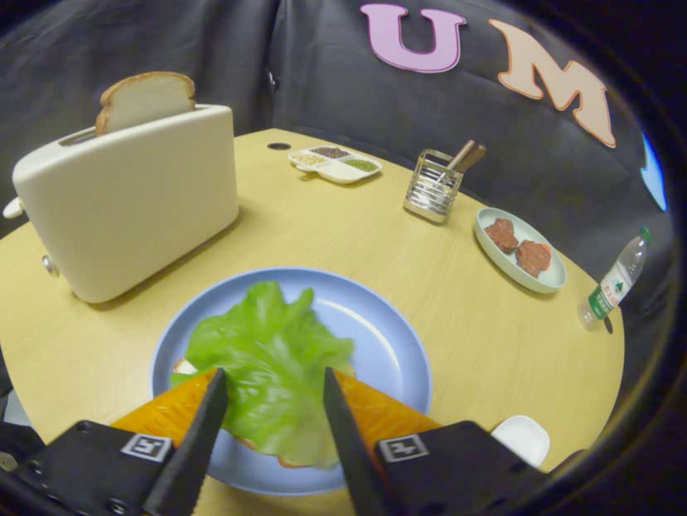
Input: Point <420, 254> vs point <183, 203>: how much deeper into the scene is the first? I need it in inches. Leave out the unit.
Output: 5.3
Input: Depth of point <190, 220> from the viewer? I need it in inches. Leave out the unit.
Output: 9.8
Input: what is distance of point <471, 401> to the camera
I need it in inches. Leave out the unit.
Output: 8.3
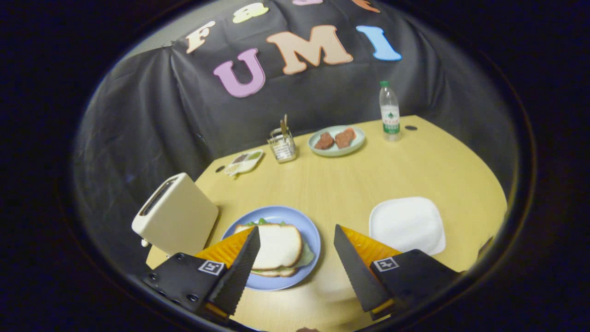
Input: Depth of point <413, 170> from the viewer? I need it in inches. Leave out the unit.
Output: 12.5
Input: what is distance of point <362, 271> to the camera
I need it in inches. Leave out the unit.
Output: 2.6
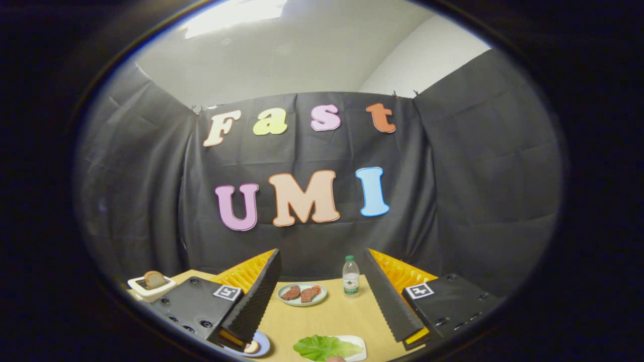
Input: Depth of point <337, 191> from the viewer? I need it in inches. Leave out the unit.
Output: 35.3
Input: what is distance of point <361, 82> to the camera
I need it in inches. Leave out the unit.
Output: 71.5
